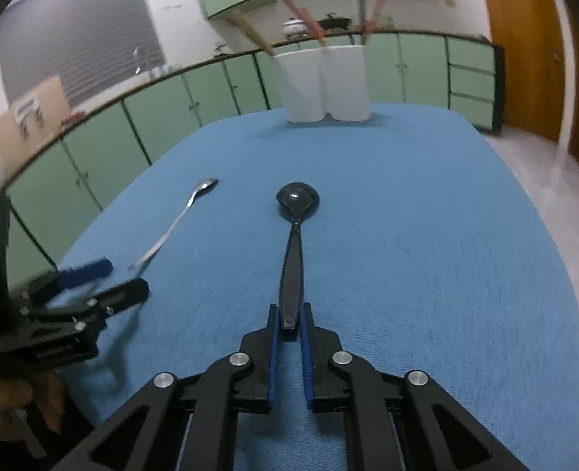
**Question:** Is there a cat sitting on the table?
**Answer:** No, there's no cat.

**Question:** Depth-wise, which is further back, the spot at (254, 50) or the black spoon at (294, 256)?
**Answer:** the spot at (254, 50)

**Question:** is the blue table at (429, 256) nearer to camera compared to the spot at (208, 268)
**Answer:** yes

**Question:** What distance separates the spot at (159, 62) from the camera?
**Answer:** 157.7 centimetres

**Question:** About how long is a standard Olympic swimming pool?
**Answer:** An Olympic swimming pool is 50 metres long.

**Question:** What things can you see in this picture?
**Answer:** There are two spoons, white containers with sticks or handles poking out, a blue table, green cabinets and black robot grippers.

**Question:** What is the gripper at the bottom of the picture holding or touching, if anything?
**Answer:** The handle end of a dark spoon

